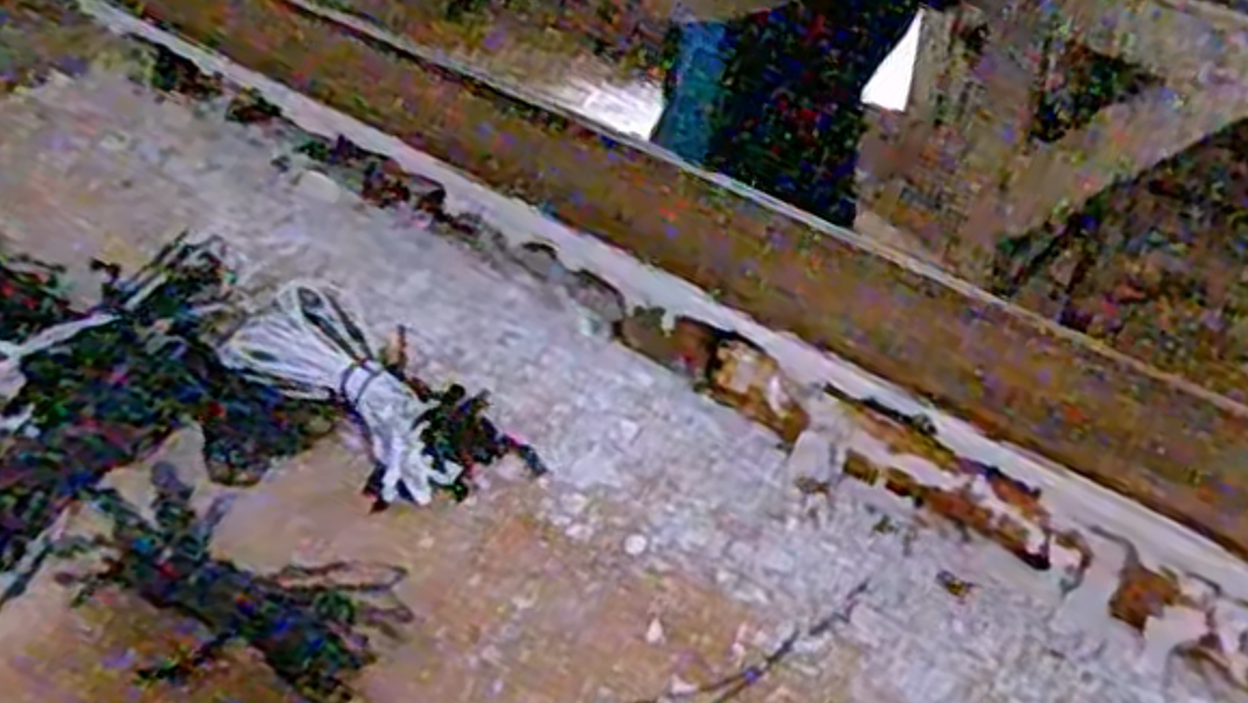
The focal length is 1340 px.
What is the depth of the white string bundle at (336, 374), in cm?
64.3
